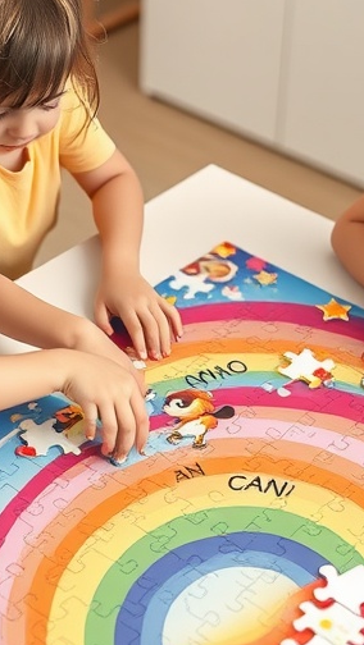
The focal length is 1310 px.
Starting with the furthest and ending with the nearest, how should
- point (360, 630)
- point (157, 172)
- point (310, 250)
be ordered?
point (157, 172)
point (310, 250)
point (360, 630)

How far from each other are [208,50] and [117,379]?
1802 millimetres

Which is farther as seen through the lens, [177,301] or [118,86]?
[118,86]

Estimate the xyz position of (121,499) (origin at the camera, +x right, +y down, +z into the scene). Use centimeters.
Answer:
(-5, 16, 118)

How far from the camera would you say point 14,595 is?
3.54ft

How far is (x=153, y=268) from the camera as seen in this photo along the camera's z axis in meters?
1.48

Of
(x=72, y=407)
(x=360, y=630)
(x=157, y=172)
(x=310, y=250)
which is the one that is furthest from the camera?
(x=157, y=172)

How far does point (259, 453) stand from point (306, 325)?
0.70 feet

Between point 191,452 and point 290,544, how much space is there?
0.14 metres

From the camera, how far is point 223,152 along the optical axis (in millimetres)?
2937

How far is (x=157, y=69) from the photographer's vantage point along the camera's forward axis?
3047 millimetres

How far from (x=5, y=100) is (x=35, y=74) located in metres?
0.05

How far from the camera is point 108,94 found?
311 centimetres

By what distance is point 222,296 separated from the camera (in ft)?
4.70

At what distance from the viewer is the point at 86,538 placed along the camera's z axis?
1135 mm

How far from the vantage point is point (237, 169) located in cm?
288

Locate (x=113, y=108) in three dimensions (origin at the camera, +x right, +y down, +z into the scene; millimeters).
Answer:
(-161, -504, 3066)

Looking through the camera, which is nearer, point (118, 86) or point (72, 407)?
point (72, 407)

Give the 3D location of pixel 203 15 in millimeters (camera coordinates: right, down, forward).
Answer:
(47, -676, 2878)

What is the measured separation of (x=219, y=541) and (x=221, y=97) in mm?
1952

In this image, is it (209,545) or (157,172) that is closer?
(209,545)

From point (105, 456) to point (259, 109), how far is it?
1.79 meters

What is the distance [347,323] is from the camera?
141 centimetres
